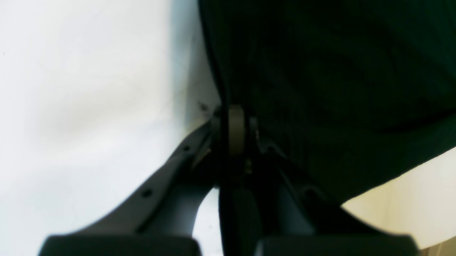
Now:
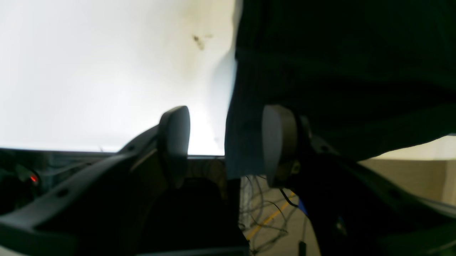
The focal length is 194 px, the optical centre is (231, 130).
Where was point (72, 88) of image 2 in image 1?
[8, 186]
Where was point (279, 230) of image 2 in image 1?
out of view
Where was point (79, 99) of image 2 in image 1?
[19, 202]
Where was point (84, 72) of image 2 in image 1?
[30, 161]
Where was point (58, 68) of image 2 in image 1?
out of view
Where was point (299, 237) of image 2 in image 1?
out of view
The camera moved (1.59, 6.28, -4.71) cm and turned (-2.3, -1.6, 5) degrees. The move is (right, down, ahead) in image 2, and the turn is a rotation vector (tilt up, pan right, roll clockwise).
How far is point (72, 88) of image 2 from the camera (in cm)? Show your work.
In image 1: (8, 186)
Lens distortion: too large to triangulate
Depth ≈ 14.1 cm
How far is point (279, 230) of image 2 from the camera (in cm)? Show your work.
In image 1: out of view, so can't triangulate
Depth ≈ 101.9 cm
